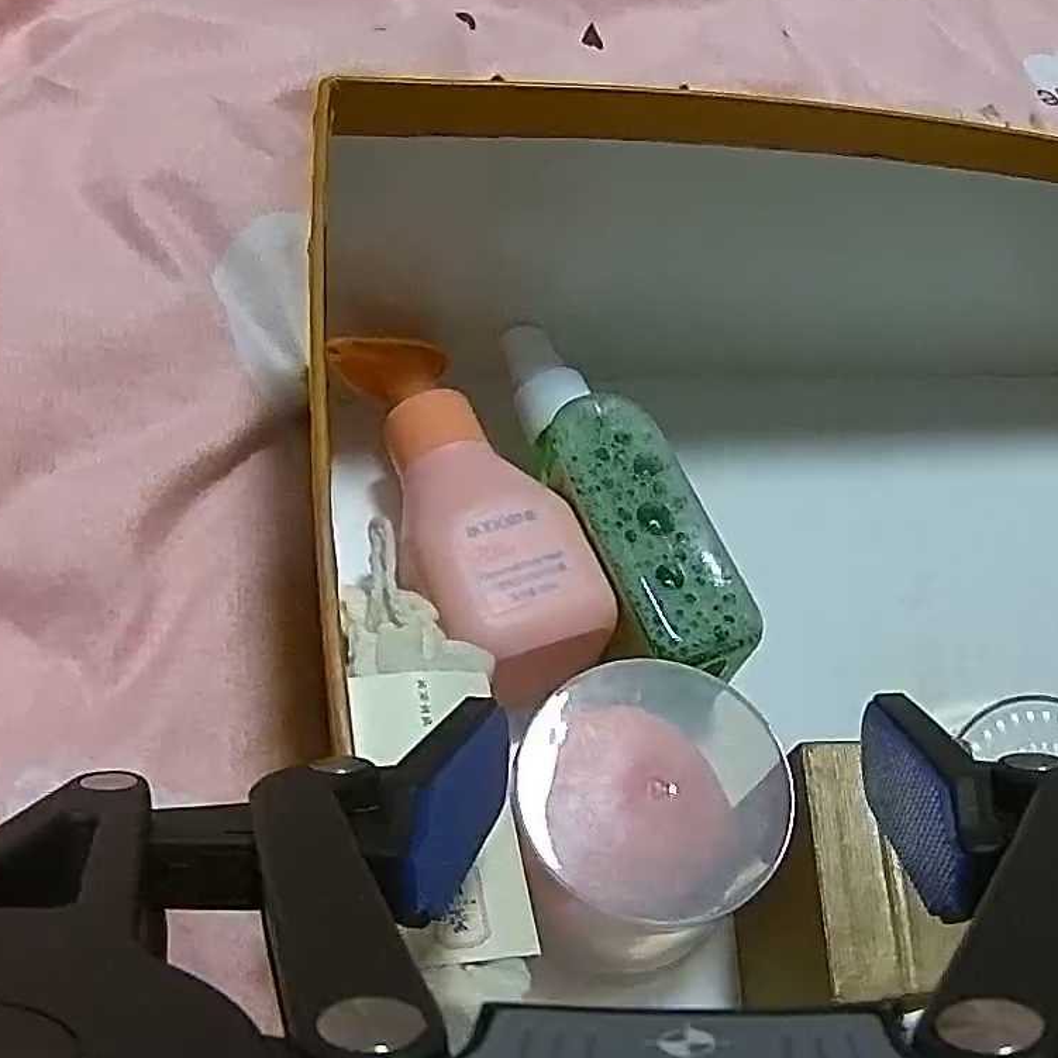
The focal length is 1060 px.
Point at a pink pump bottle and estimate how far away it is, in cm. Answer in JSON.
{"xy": [495, 548], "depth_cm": 24.8}
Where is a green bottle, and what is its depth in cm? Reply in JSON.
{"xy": [682, 599], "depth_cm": 25.2}
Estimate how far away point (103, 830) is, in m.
0.077
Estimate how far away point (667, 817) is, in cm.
21.6
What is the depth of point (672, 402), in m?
0.337
